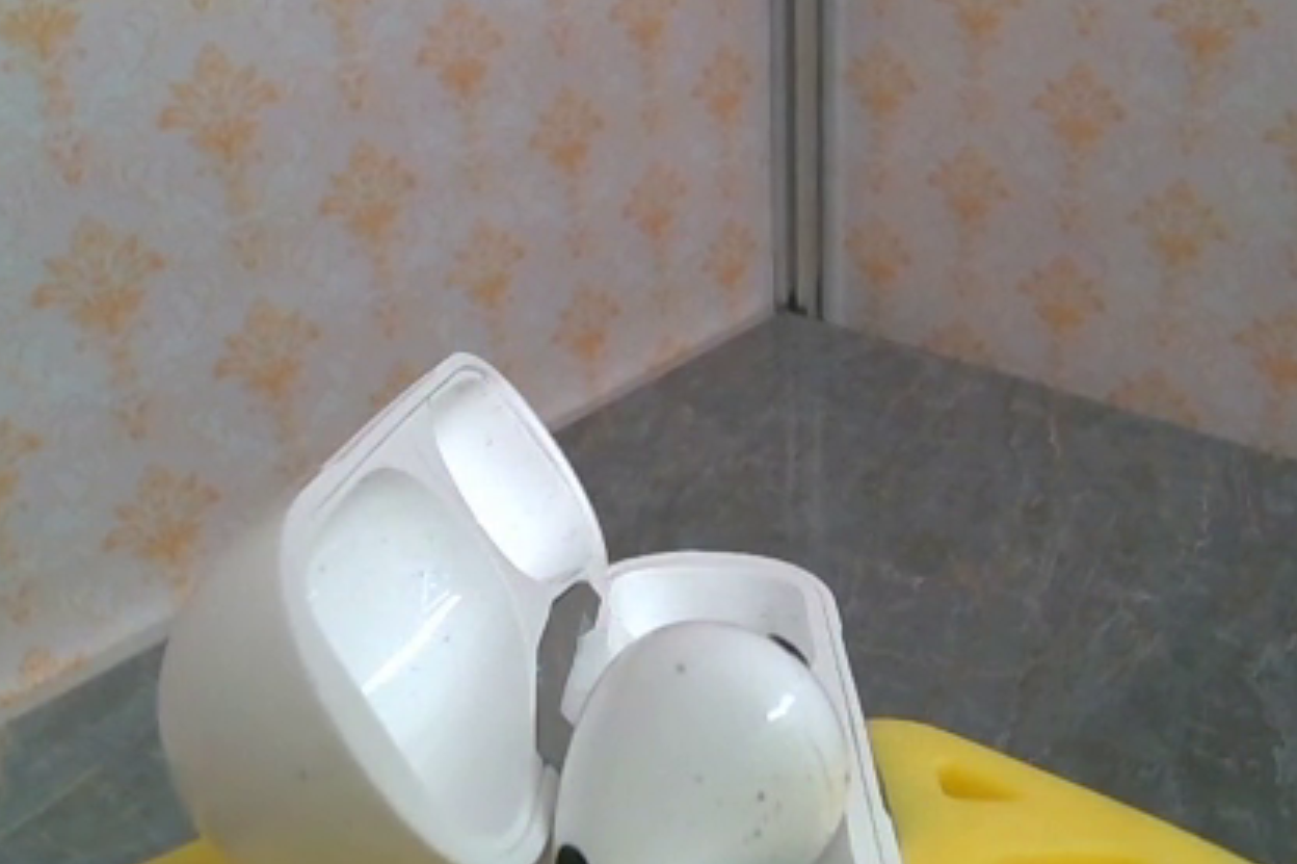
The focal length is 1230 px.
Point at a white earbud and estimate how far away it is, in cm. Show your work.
Pixel: (709, 762)
Edges: (562, 771), (837, 826)
Size in pixels = √((837 - 562)² + (826 - 771)²) = 280 px
Real size ≈ 1.4 cm
Distance = focal length × real size / size in pixels = 1230 × 1.4 / 280 = 6.2 cm
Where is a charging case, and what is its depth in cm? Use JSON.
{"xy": [375, 678], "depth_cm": 5.7}
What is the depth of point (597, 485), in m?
0.674
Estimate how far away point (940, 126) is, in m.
0.815
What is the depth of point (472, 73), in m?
0.668
